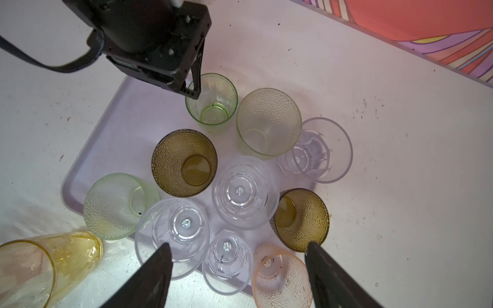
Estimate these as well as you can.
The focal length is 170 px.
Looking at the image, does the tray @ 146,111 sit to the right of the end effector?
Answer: no
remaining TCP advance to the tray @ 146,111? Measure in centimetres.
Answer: 24.8 cm along the approach axis.
